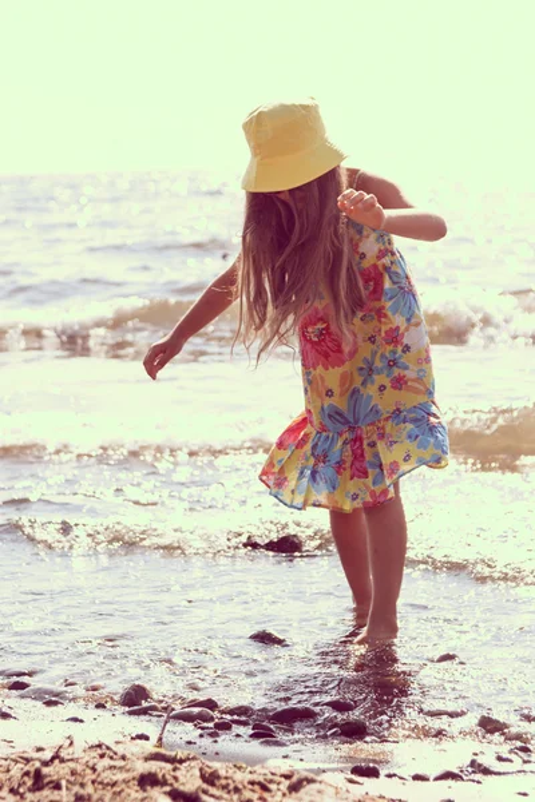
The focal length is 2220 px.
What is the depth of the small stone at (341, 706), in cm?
499.9
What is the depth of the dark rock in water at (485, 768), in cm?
419.1
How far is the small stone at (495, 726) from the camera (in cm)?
466.1
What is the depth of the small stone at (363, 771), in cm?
413.1
